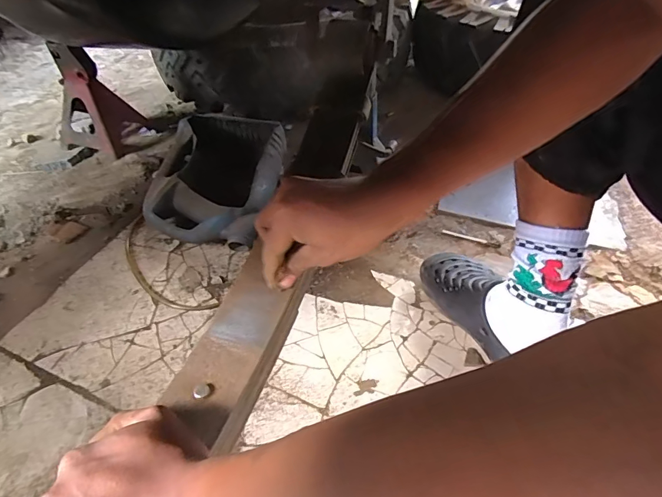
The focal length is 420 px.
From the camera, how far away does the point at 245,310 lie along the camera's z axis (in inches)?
15.92

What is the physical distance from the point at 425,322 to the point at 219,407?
42.8 cm

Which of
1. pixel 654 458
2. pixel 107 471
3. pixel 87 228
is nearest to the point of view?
pixel 654 458

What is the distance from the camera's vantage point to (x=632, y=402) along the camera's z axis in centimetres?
7.5

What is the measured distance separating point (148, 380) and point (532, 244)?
56.7cm

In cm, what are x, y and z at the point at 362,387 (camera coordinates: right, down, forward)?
(4.6, 20.1, 61.3)

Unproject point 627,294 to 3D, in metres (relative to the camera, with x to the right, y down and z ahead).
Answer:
(0.486, 0.075, 0.696)

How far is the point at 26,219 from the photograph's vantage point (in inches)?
34.20

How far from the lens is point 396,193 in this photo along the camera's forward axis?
359 mm

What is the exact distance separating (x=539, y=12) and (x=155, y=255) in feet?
2.317

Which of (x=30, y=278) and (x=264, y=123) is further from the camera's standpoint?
(x=264, y=123)

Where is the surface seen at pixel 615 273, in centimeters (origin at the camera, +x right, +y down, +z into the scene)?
(49.0, 4.3, 73.1)

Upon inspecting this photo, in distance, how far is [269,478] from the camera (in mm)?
160

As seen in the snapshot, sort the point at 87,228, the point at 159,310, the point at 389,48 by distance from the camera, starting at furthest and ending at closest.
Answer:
the point at 87,228 → the point at 159,310 → the point at 389,48

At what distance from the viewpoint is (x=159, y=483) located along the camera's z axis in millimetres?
254

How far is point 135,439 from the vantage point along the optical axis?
0.273 metres

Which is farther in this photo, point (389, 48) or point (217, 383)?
point (389, 48)

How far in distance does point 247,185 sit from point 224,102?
31.2 cm

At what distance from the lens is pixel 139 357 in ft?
2.150

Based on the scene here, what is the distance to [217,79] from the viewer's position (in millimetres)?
1051

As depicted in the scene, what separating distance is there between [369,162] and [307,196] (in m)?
0.434

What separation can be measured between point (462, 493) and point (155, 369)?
0.643 metres

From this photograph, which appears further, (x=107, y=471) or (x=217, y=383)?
(x=217, y=383)
